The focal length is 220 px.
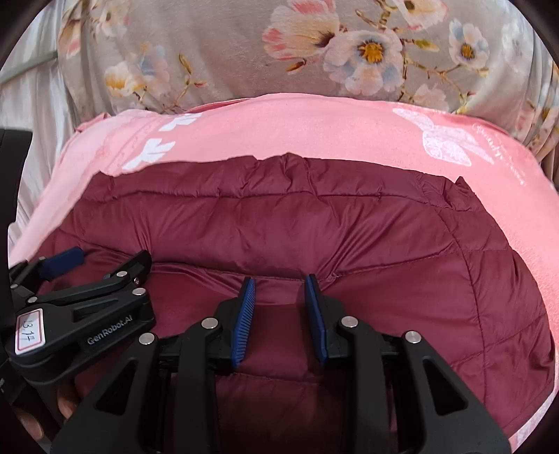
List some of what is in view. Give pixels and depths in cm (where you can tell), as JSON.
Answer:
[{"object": "white sticker", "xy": [30, 330]}, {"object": "maroon quilted puffer jacket", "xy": [314, 227], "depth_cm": 13.4}]

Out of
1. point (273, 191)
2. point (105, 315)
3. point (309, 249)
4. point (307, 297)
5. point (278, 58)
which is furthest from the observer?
point (278, 58)

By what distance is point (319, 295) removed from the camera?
3.80 inches

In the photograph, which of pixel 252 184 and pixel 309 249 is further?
pixel 252 184

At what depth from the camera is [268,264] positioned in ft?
0.42

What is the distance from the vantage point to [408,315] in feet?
0.31

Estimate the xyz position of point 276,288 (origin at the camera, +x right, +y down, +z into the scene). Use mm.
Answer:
(-1, 36, 124)

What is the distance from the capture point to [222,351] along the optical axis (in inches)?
2.57

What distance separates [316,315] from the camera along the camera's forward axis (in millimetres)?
83

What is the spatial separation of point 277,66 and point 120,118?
0.46m

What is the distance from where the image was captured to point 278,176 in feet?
0.56

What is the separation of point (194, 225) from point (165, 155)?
293 mm

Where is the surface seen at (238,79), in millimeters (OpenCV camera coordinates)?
(-105, -379, 451)

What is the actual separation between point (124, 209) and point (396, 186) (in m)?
0.25

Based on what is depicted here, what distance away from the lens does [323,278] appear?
125mm

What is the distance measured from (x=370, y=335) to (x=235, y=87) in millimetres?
597

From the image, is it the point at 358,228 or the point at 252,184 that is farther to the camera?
the point at 252,184

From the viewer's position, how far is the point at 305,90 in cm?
47.8
